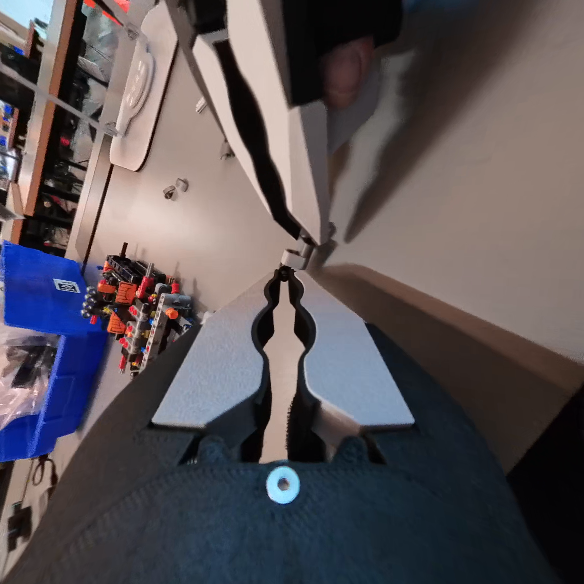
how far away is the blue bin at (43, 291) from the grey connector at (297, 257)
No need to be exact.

42 cm

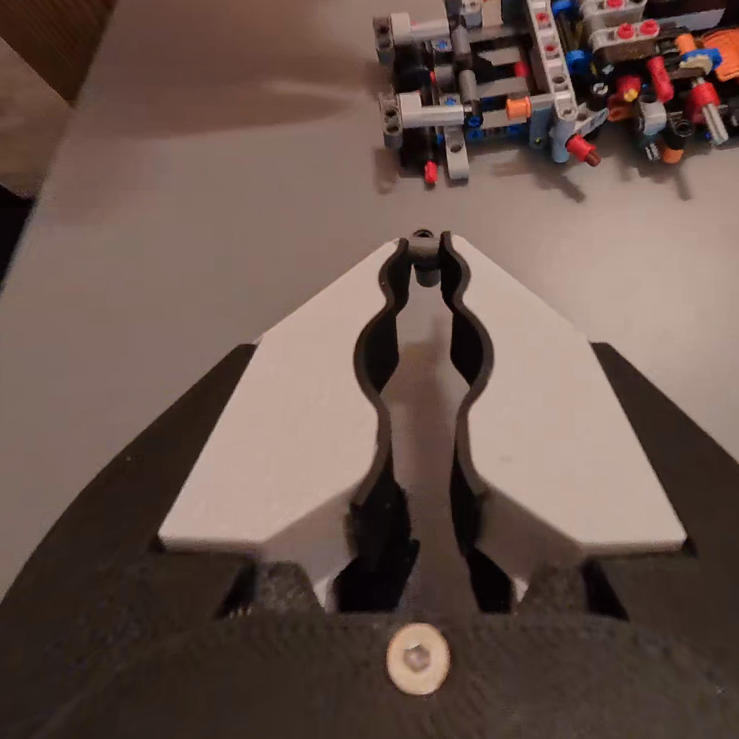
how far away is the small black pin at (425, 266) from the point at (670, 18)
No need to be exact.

15 cm

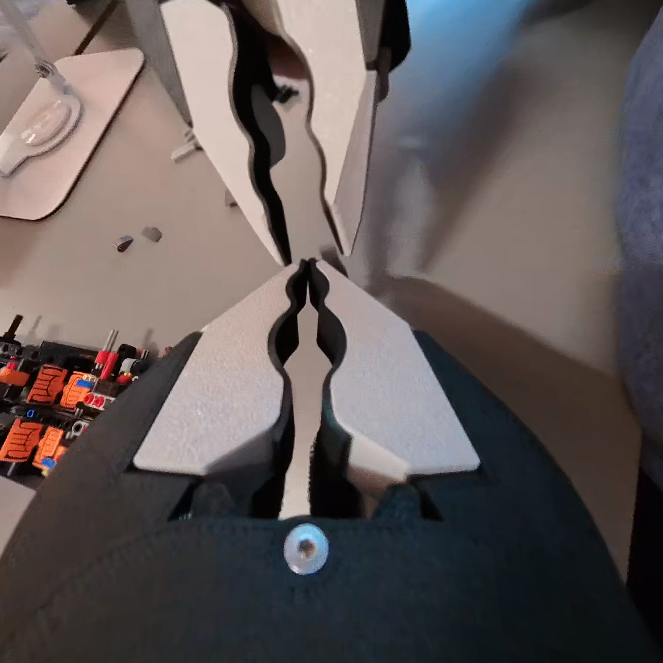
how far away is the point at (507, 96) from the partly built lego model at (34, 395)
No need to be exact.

36 cm

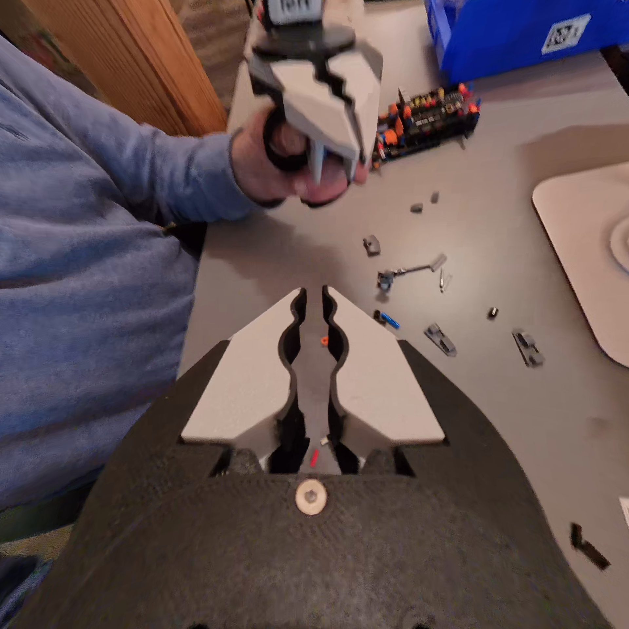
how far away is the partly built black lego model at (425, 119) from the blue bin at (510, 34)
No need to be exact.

15 cm

